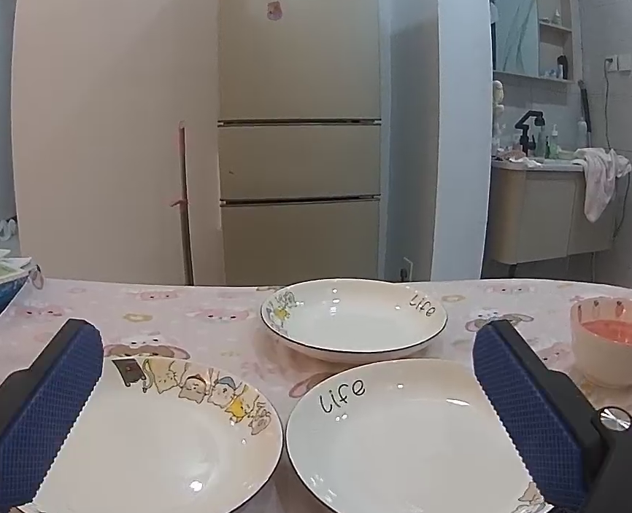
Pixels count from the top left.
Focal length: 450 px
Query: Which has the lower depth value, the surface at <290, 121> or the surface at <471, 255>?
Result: The surface at <290, 121>.
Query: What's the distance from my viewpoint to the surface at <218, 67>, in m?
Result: About 1.24 m.
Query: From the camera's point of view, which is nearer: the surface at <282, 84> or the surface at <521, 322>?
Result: The surface at <521, 322>.
